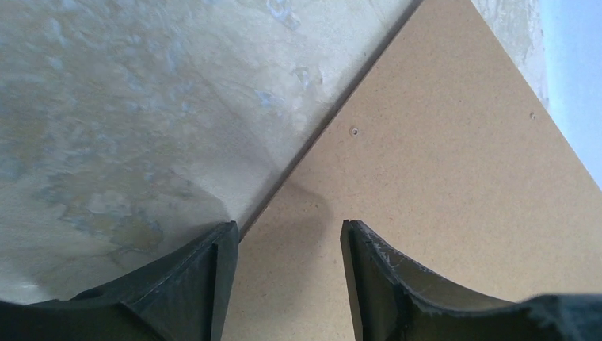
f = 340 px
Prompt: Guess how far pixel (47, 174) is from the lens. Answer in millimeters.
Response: 101 mm.

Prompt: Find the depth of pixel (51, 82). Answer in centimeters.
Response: 9.6 cm.

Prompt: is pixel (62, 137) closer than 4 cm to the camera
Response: No.

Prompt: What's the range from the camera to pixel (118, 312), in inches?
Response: 2.2 in.

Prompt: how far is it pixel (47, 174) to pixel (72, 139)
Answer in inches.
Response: 0.5 in.

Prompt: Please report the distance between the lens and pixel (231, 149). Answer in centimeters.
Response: 14.1 cm.

